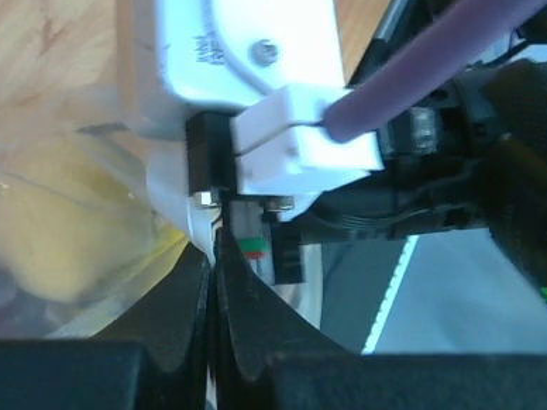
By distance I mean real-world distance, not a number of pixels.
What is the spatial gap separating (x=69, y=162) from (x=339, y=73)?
23.6 centimetres

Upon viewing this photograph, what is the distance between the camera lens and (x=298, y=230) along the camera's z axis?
0.170m

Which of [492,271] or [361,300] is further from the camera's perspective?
[492,271]

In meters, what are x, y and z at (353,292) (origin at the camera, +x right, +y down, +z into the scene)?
(0.062, 0.069, 0.453)

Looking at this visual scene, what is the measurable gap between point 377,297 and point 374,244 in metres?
0.044

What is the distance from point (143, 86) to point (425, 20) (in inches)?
17.59

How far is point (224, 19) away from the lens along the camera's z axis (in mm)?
105

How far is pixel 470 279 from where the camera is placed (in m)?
0.553

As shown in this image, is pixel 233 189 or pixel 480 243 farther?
pixel 480 243

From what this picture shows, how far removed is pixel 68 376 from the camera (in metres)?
0.031

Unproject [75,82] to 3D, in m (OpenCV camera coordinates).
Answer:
(-0.119, -0.073, 0.316)

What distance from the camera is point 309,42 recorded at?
0.116m

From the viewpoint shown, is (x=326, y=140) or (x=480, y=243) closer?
(x=326, y=140)

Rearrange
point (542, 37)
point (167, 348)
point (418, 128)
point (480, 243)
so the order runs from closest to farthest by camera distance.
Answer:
1. point (167, 348)
2. point (418, 128)
3. point (542, 37)
4. point (480, 243)

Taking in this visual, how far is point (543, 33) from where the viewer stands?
42.2cm

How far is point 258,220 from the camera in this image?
0.156m

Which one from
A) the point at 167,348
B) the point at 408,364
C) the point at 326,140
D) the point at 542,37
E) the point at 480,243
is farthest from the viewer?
the point at 480,243

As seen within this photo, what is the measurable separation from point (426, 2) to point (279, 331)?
1.584 feet

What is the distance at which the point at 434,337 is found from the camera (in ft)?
1.701

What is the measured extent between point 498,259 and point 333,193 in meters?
0.449

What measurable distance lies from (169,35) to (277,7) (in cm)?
2.5

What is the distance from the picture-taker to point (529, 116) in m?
0.155

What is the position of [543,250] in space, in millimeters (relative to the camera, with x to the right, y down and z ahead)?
(61, 10, 132)
